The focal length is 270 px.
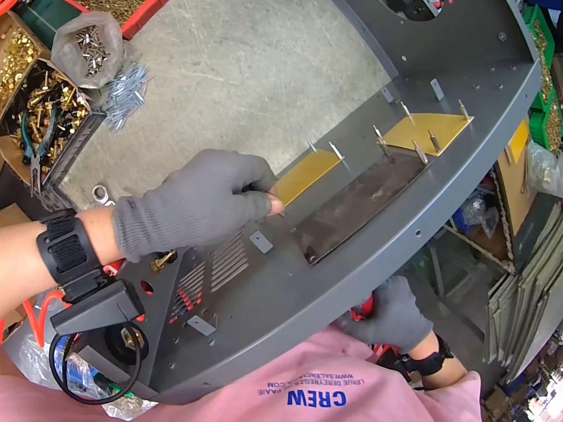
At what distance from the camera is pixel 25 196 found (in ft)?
1.189

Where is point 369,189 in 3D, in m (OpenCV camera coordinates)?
(0.076, -0.018, 0.225)

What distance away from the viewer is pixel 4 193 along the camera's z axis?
34.3 centimetres

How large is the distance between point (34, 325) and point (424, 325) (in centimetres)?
44.0

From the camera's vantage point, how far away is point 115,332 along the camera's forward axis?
0.640ft

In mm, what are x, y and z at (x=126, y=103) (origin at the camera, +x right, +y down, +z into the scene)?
(-251, -183, 371)

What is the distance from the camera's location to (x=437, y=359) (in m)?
0.275

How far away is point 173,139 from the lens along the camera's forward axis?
0.408 m

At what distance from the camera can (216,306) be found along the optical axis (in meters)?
0.242

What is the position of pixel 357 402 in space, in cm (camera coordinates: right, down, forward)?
(7.8, 17.6, 19.9)

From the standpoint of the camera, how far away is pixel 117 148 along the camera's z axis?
0.390 meters

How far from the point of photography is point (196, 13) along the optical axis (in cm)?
35.0

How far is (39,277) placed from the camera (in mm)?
111

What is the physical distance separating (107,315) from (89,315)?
1.3cm
